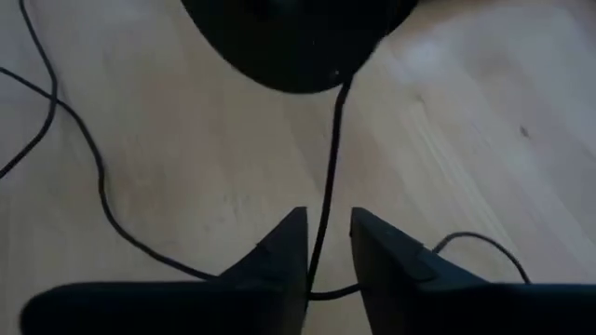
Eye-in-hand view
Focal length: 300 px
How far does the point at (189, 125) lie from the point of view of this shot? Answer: 0.165 meters.
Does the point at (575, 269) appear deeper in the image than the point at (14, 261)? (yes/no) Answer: Yes.
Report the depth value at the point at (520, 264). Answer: 0.153 meters.
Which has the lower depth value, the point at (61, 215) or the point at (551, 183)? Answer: The point at (61, 215).
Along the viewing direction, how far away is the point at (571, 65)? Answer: 0.220 meters.
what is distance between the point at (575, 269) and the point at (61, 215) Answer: 0.254 meters.
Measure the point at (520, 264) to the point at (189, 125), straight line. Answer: 0.187 meters.
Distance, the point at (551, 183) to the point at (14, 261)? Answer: 0.275 meters.
